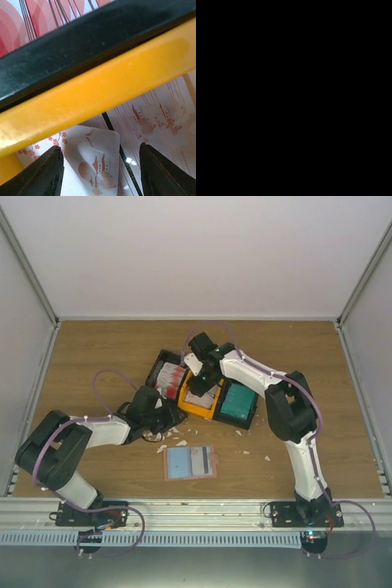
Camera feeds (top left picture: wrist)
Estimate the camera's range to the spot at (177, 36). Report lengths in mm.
Somewhere near 34 millimetres.
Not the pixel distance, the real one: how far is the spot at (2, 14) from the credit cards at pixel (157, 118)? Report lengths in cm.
Somewhere around 11.3 centimetres.
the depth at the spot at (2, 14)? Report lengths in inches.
Roughly 3.8 inches.
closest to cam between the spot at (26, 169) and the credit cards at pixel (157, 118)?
The closer one is the spot at (26, 169).
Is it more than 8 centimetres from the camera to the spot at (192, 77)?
yes
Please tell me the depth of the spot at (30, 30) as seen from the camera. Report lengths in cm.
The spot at (30, 30) sits about 9.7 centimetres away.
